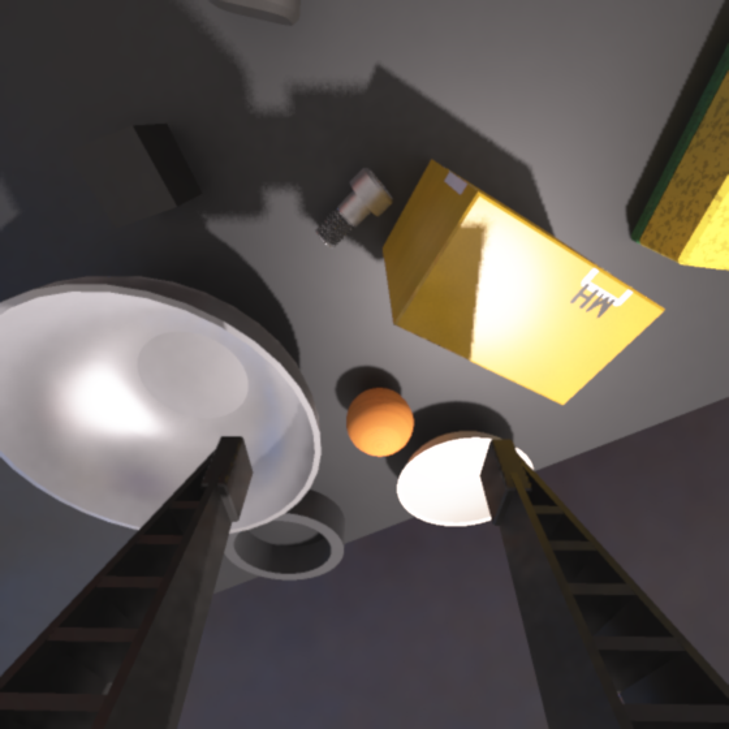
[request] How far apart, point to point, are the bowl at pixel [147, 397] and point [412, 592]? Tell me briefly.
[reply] It comes to 50.5 centimeters.
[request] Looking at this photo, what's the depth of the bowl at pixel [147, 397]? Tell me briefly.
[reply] I'd say 23.1 centimeters.
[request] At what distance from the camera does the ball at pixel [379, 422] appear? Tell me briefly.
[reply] Roughly 20.2 centimeters.
